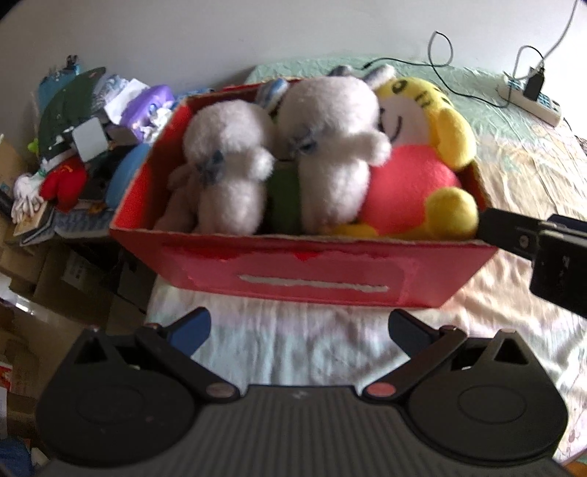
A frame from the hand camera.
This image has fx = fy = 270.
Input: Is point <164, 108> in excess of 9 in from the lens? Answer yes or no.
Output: Yes.
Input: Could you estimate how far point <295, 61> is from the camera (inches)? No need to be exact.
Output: About 20 in.
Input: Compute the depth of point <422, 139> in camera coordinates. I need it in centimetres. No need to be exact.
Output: Roughly 18 cm.
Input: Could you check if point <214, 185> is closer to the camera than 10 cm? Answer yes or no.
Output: No.
